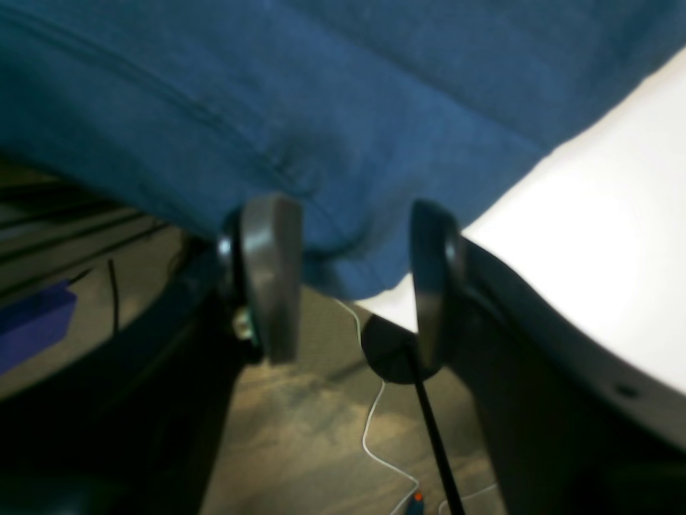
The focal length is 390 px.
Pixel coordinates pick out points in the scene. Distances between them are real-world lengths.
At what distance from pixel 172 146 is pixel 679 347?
0.718ft

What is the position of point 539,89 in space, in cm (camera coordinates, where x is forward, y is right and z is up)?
(13.1, 6.7, 5.7)

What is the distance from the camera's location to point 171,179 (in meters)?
0.143

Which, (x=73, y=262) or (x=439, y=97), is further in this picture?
(x=73, y=262)

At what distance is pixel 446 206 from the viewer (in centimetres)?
14.3

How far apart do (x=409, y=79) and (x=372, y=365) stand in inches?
33.13

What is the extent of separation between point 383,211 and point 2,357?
0.289 meters

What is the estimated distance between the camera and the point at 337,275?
0.147 meters

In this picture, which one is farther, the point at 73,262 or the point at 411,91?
the point at 73,262

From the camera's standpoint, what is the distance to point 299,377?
959mm

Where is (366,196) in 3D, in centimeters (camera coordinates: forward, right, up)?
(14.2, 0.9, 2.2)

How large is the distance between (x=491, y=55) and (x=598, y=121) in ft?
0.148

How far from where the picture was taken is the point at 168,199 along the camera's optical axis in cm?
14.6

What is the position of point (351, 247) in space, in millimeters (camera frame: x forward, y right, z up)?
(145, 3, 4)

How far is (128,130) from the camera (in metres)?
0.137

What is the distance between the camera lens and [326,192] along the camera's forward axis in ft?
0.467

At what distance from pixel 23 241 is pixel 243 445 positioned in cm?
90.1

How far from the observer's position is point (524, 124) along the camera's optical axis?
0.438ft

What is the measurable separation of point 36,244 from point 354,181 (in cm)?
26.1

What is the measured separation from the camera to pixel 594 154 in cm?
13.9
